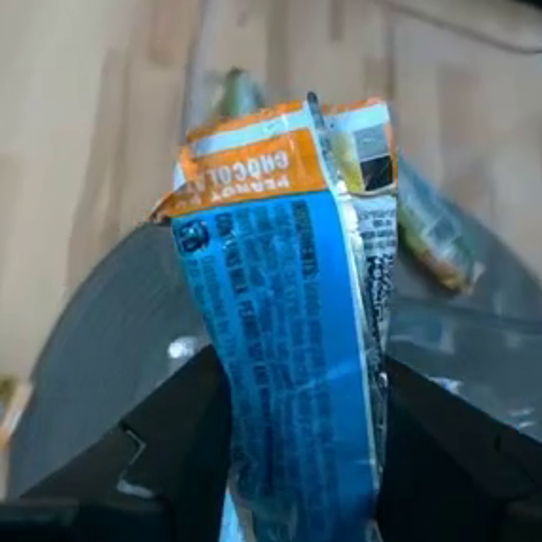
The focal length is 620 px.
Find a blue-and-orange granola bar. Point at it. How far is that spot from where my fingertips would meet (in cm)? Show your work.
Where the fingertips would meet: at (293, 372), depth ≈ 11.0 cm
Blue-and-orange granola bar: at (287, 279), depth ≈ 8.9 cm
Ahead = object depth − fingertip depth = 8.9 − 11.0 = -2.1 cm
Right of the fingertips ≈ -0.3 cm
Down from the fingertips ≈ -1.7 cm
Total distance = √(ahead² + right² + down²) = √((-2.1)² + (-0.3)² + (-1.7)²) = 2.7 cm
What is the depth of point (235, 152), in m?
0.094
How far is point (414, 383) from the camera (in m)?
0.089
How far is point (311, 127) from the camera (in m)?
0.093
